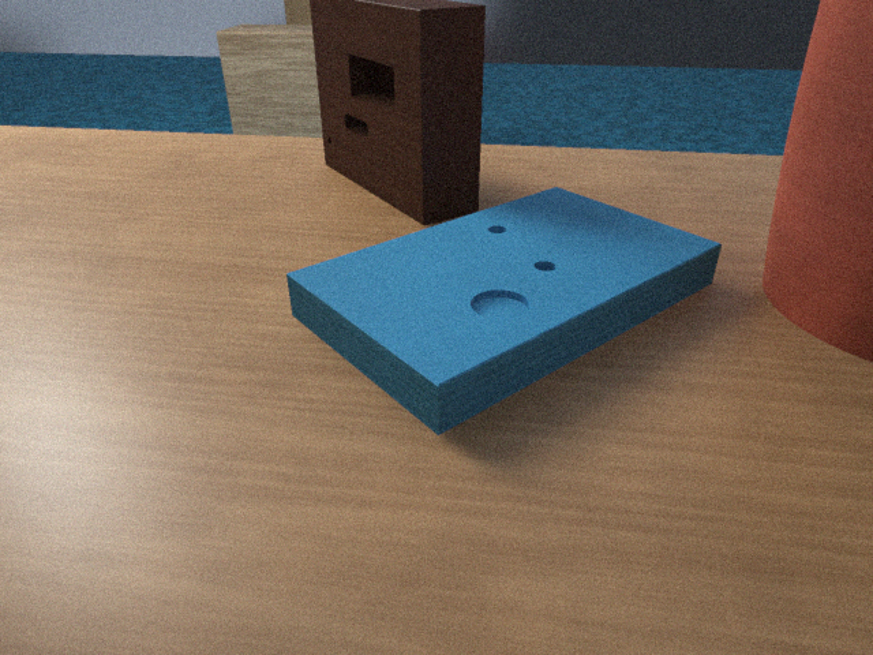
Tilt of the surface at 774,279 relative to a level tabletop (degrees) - 82 degrees
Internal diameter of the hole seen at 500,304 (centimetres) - 2.2cm
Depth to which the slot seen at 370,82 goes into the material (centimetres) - 1.9cm
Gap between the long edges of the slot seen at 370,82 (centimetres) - 2.3cm
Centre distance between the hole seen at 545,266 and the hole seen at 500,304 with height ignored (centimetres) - 3.8cm
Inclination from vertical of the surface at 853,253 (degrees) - 6 degrees
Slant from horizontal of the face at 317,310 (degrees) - 90 degrees
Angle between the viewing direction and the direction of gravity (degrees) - 58 degrees
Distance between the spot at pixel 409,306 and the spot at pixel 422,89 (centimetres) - 13.3cm
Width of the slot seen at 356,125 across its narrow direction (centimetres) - 1.0cm
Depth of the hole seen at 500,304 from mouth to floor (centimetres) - 0.3cm
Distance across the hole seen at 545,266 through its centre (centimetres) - 0.9cm
